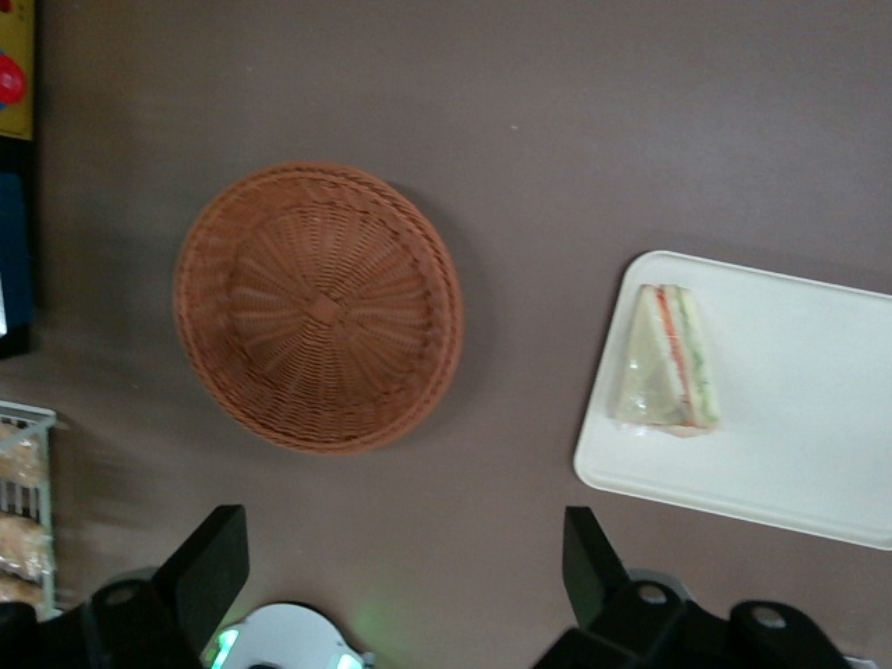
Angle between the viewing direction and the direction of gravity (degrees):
16 deg
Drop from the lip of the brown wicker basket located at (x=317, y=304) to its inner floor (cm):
4.6 cm
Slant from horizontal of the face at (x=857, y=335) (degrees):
0 deg
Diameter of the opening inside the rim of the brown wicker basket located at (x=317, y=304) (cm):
27.0 cm
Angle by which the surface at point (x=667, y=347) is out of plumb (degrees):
88 deg
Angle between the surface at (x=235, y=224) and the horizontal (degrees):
48 deg
